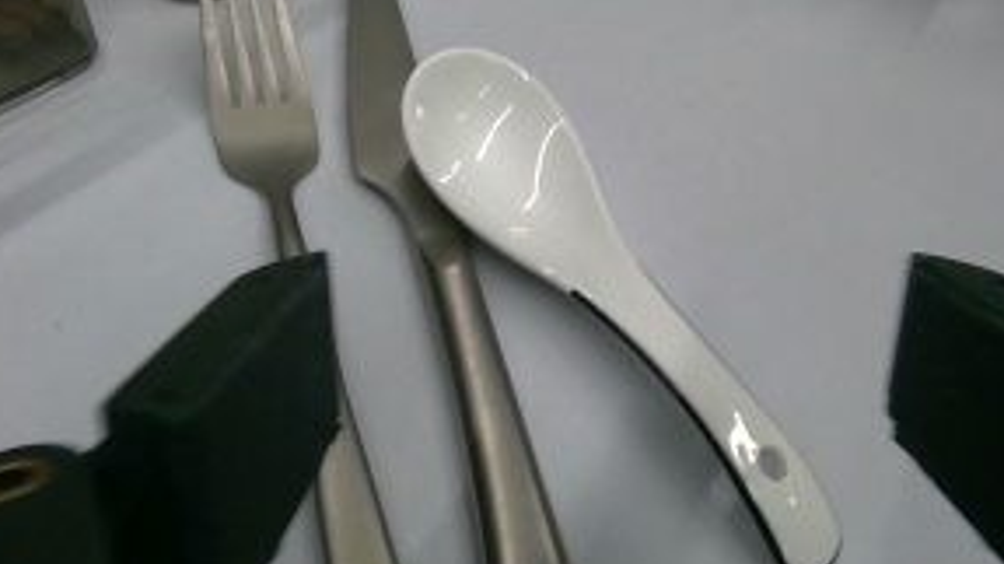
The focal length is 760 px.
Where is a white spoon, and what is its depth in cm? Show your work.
Pixel: (491, 134)
Edges: (420, 65), (835, 515)
Size in the image = √((835 - 420)² + (515 - 65)²) = 612 px
Actual size ≈ 13.0 cm
Depth = focal length · actual size / size in the image = 760 · 13.0 / 612 = 16.1 cm
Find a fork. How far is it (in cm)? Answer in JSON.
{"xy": [264, 124], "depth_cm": 18.4}
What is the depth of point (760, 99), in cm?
23.2
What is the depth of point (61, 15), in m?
0.18
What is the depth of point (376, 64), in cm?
20.3
